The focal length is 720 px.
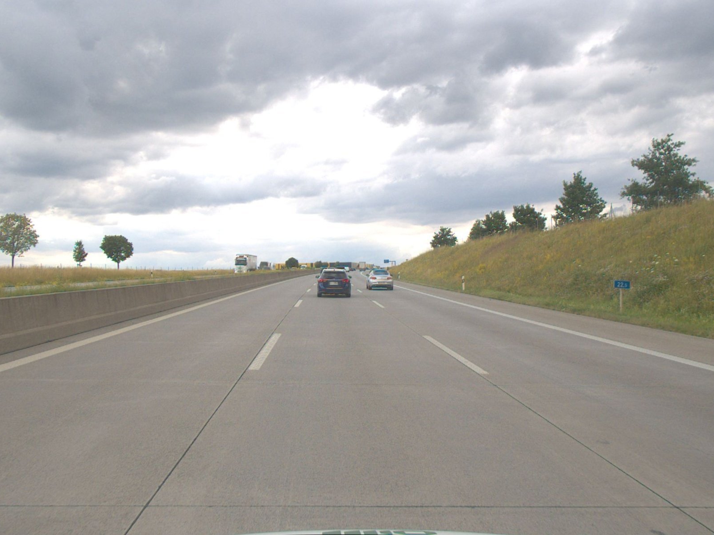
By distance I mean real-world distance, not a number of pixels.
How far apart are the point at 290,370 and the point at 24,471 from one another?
227 inches

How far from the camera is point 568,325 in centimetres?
1967

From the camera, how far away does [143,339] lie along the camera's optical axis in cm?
1471

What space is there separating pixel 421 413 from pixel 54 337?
969 cm

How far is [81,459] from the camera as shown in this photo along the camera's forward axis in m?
5.62

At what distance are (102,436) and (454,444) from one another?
317 centimetres

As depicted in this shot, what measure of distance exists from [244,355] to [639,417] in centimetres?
689

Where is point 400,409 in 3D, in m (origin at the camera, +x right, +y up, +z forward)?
(0.47, -1.47, 7.83)

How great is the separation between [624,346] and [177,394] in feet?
31.6

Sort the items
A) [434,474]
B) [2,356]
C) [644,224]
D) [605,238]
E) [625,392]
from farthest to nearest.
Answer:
[605,238], [644,224], [2,356], [625,392], [434,474]

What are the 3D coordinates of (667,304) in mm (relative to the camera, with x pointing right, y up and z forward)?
(11388, -1292, 26704)

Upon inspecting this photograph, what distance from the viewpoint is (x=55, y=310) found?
1491cm

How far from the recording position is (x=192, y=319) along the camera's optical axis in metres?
20.9

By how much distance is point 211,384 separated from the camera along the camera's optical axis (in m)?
9.39

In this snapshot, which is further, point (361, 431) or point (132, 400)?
point (132, 400)

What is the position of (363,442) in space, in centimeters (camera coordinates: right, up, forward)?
(5, -146, 631)

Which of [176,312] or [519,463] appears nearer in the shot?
[519,463]

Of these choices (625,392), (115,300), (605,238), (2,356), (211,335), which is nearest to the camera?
(625,392)

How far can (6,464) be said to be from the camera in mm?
5475

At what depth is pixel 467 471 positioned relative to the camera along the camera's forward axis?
5.47 m

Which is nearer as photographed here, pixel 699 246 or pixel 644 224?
pixel 699 246

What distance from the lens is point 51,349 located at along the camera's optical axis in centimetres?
1281

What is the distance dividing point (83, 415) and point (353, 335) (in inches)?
374
